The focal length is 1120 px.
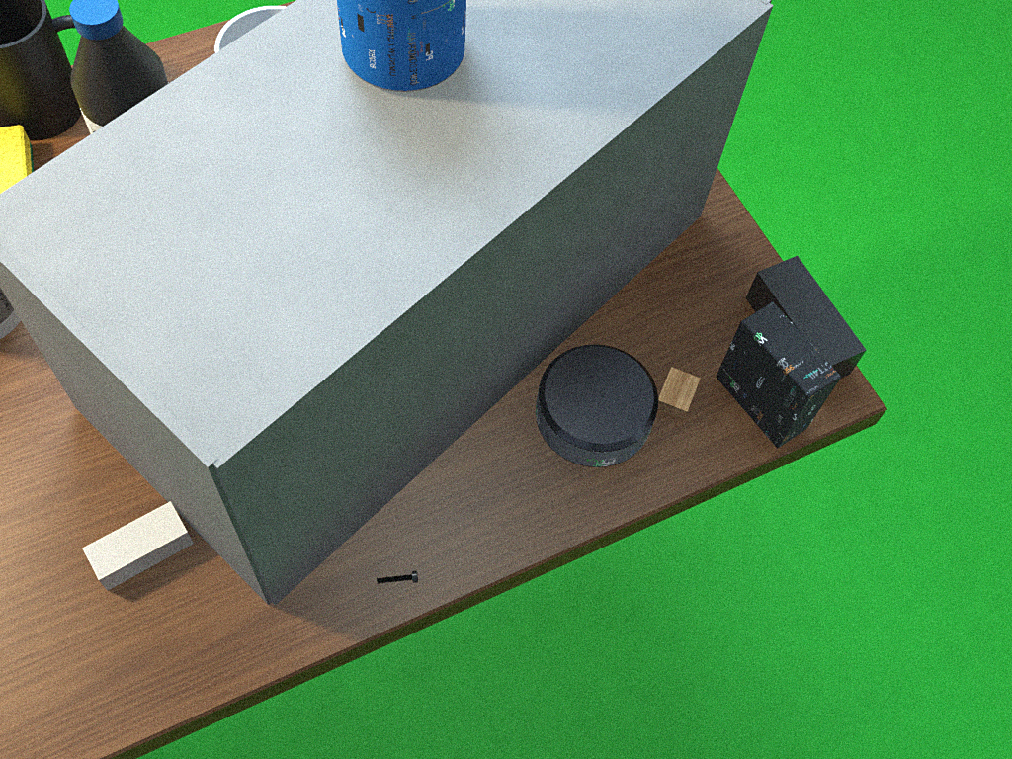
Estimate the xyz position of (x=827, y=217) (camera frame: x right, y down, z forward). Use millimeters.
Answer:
(579, -291, 2014)

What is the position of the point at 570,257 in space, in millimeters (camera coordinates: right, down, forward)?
(42, -80, 731)

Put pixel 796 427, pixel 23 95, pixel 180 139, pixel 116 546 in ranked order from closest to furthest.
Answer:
pixel 180 139 < pixel 116 546 < pixel 796 427 < pixel 23 95

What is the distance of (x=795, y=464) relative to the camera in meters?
1.78

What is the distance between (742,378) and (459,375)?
218mm

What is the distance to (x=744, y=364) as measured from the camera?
790 millimetres

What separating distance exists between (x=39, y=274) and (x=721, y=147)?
485 mm

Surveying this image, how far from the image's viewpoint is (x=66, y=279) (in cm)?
58.7

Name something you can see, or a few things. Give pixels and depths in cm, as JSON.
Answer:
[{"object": "block", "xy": [807, 311], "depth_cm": 82.5}, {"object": "can", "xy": [596, 405], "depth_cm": 78.0}]

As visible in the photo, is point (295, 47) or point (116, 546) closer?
point (295, 47)

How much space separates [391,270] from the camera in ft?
1.97

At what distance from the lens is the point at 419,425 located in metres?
0.72

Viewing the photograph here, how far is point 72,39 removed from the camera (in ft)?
6.95

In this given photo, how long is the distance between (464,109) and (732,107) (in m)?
0.23

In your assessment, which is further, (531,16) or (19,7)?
(19,7)

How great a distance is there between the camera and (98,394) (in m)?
0.66

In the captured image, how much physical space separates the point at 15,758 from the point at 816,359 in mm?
568

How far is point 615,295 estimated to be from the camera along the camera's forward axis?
86.6 cm
